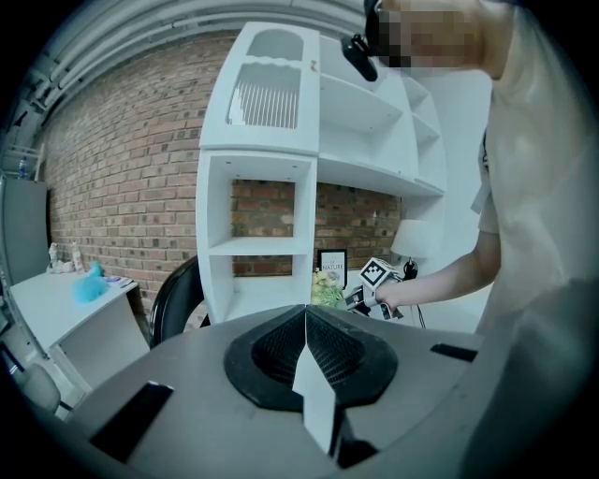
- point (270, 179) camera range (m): 0.515
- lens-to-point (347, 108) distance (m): 0.459
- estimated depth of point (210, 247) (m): 0.316
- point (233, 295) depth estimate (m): 0.525
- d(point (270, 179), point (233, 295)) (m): 0.491
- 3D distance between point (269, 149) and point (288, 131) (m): 0.068
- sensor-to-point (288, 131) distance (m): 0.301
